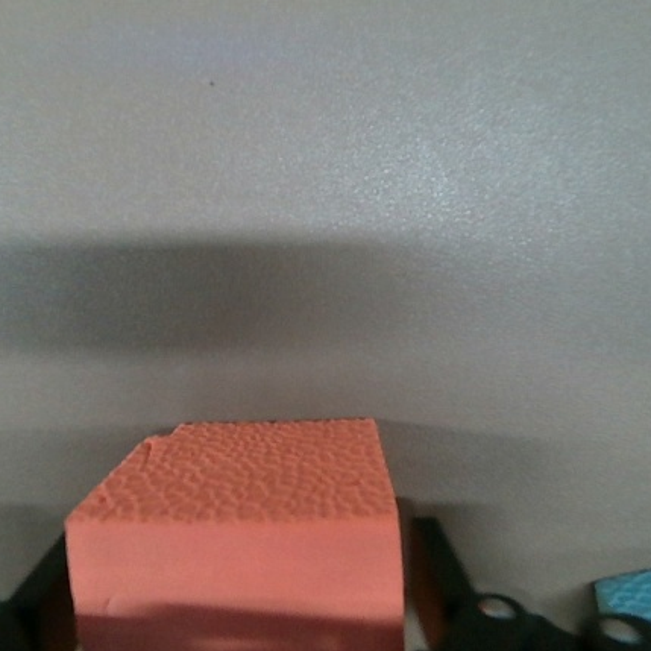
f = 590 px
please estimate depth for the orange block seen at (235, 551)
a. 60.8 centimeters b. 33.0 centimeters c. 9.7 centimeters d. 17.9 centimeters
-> c.
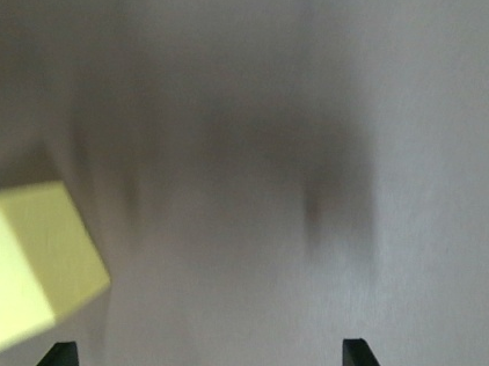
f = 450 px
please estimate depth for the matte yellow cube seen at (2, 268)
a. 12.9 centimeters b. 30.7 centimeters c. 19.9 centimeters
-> c.
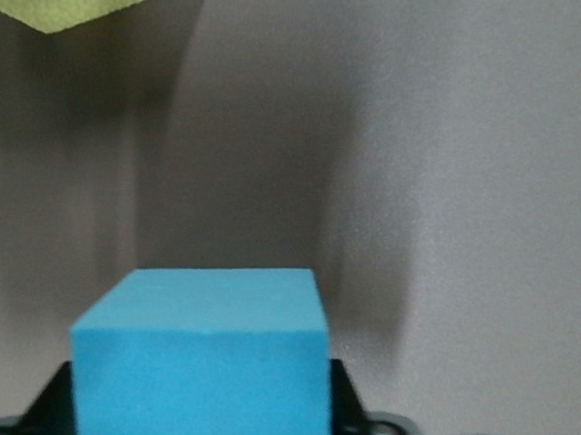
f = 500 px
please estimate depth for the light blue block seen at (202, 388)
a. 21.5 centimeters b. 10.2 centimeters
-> b.
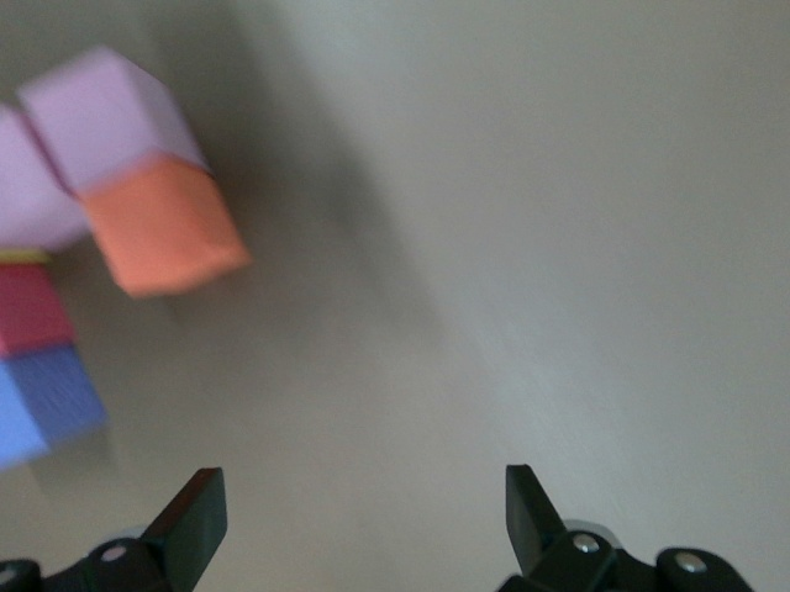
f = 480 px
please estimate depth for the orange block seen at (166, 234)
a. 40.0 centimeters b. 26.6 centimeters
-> b.
